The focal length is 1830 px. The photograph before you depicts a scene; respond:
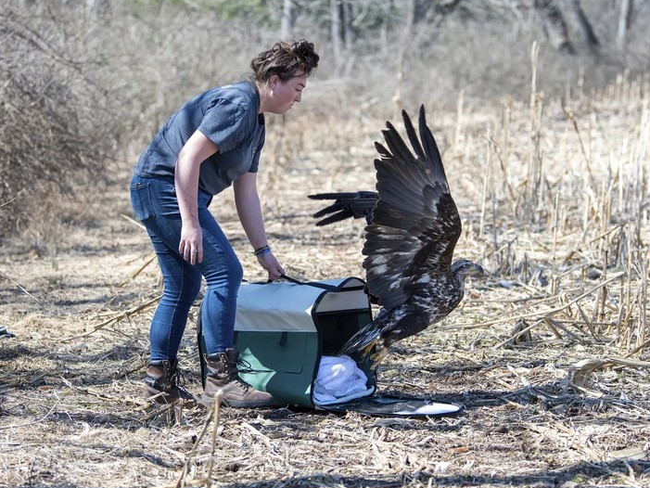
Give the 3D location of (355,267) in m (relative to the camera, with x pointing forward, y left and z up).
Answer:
(16.14, -0.27, -0.21)

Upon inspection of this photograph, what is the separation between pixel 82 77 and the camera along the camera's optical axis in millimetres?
20242

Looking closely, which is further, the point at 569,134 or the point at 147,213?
the point at 569,134

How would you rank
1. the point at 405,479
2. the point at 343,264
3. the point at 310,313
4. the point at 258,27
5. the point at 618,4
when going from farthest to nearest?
the point at 618,4
the point at 258,27
the point at 343,264
the point at 310,313
the point at 405,479

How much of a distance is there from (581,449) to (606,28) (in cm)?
6025

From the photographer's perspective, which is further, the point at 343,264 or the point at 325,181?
the point at 325,181

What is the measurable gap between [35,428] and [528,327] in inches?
160

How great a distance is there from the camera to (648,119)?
2024cm

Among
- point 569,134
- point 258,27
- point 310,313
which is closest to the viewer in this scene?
point 310,313

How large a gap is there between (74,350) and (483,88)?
114ft

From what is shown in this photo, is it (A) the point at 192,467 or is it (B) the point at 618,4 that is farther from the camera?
(B) the point at 618,4

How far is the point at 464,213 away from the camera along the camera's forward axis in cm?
2044

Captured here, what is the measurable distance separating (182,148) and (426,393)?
7.74 ft

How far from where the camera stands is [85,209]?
2120 centimetres

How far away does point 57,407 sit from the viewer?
9.21 meters

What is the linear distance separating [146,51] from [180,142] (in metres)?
20.6

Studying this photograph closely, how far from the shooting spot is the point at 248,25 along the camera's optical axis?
43706mm

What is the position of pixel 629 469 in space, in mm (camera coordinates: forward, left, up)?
(7610, -1269, -942)

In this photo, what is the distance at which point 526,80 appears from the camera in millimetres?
44180

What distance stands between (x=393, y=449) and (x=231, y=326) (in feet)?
3.78

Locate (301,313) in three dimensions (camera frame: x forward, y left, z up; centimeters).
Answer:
(909, 12, -34)

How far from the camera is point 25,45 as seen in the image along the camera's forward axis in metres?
17.4

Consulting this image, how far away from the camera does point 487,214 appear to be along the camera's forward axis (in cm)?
1952
